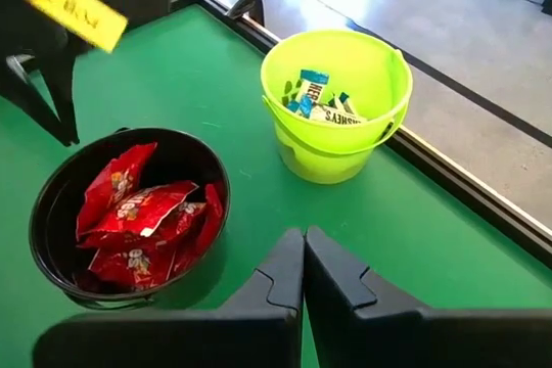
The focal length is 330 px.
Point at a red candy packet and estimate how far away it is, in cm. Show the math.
Pixel: (115, 183)
Edges: (77, 214), (155, 147)
Size in the image = √((155 - 77)² + (214 - 147)²) = 103 px
Physical size ≈ 8.5 cm
Depth = focal length · physical size / size in the image = 330 · 8.5 / 103 = 27.2 cm
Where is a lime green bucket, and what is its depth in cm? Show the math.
Pixel: (325, 148)
Edges: (275, 122), (411, 78)
Size in the image = √((411 - 275)² + (122 - 78)²) = 143 px
Physical size ≈ 14.0 cm
Depth = focal length · physical size / size in the image = 330 · 14.0 / 143 = 32.3 cm
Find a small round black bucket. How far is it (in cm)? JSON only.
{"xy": [182, 159], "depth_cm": 29.6}
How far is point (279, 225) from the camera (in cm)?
36.1
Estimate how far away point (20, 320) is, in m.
0.31
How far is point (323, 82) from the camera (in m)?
0.38
